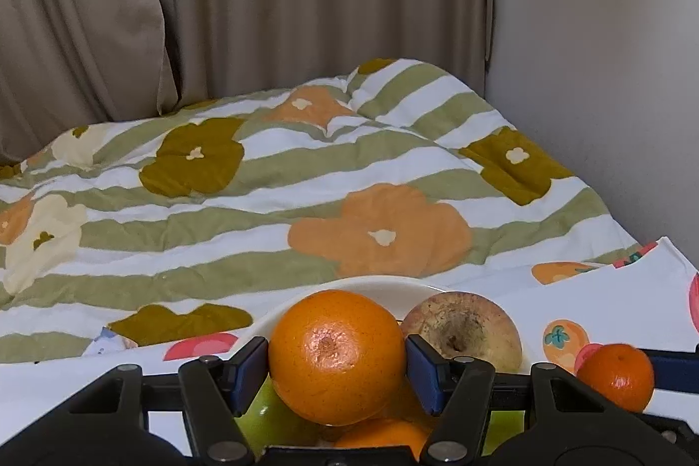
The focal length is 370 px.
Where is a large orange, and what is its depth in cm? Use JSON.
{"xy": [335, 353], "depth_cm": 13.0}
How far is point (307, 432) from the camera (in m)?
0.17
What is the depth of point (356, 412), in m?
0.13
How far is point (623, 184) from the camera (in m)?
0.71
